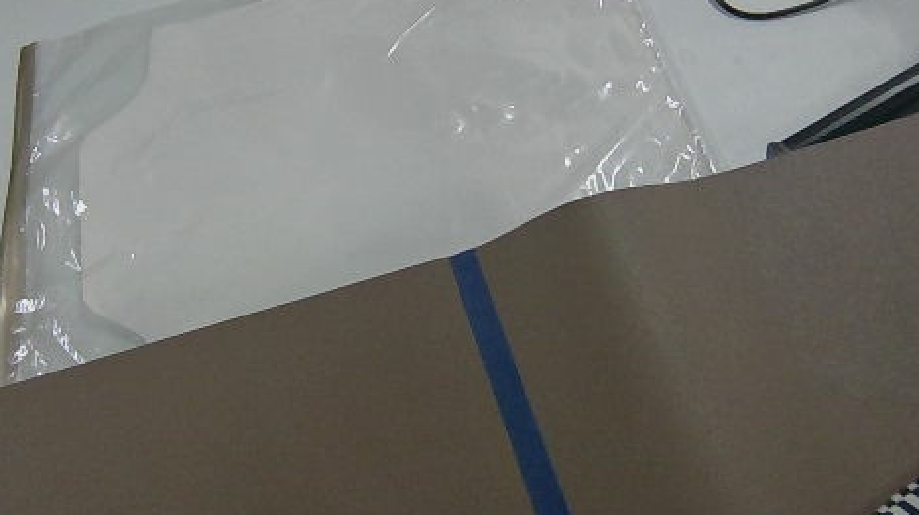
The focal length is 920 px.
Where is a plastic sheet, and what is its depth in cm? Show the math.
Location: (243, 150)
Edges: (6, 218), (648, 29)
Size in pixels = √((648 − 6)² + (218 − 29)²) = 669 px
Real size ≈ 37.4 cm
Distance = focal length × real size / size in pixels = 920 × 37.4 / 669 = 51.4 cm
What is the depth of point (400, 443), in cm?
30.1
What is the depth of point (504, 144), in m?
0.488
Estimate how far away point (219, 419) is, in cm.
31.5
